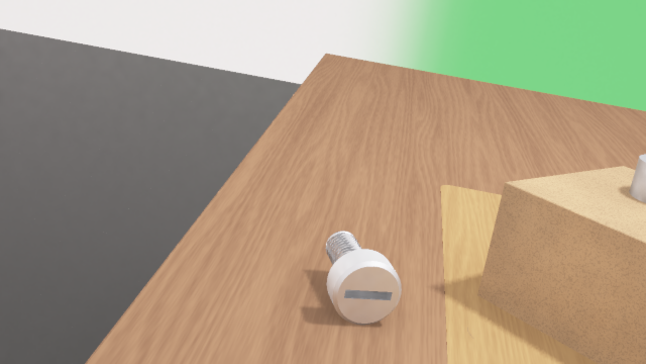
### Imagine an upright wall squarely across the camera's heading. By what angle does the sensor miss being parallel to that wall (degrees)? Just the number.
18

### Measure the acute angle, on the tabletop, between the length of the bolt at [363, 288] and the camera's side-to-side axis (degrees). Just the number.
78

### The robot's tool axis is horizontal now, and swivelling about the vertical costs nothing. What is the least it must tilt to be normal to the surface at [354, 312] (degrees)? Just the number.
0

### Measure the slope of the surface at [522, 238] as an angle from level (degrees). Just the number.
90

